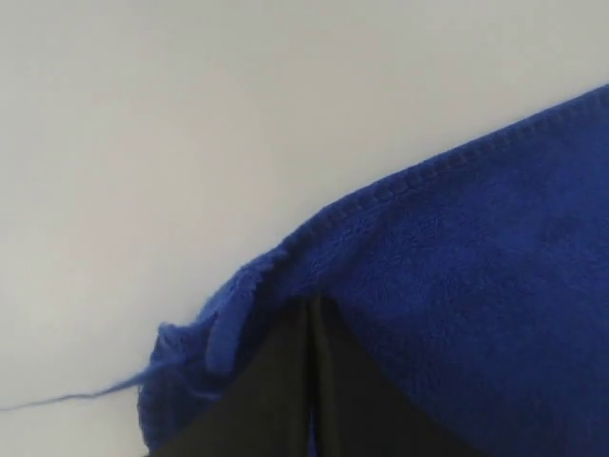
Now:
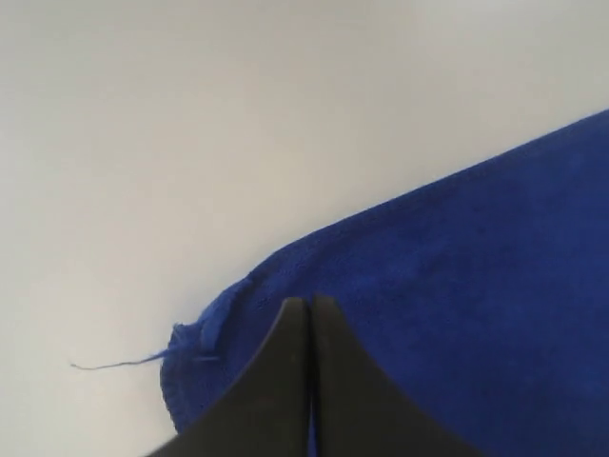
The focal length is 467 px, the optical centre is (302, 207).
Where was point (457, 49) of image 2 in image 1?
out of view
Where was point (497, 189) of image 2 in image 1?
out of view
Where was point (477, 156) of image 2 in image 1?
out of view
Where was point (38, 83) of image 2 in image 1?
out of view
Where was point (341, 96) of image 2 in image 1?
out of view
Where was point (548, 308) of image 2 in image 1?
out of view
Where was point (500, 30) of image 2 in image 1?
out of view
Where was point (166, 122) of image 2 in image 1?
out of view
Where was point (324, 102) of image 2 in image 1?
out of view
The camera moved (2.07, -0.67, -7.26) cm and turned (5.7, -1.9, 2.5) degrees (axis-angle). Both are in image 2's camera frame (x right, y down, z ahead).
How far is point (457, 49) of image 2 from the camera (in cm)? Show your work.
In image 1: out of view, so can't triangulate
Depth by eye: about 23.9 cm
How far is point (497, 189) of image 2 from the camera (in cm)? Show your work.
In image 1: out of view, so can't triangulate
Depth by eye: about 22.3 cm
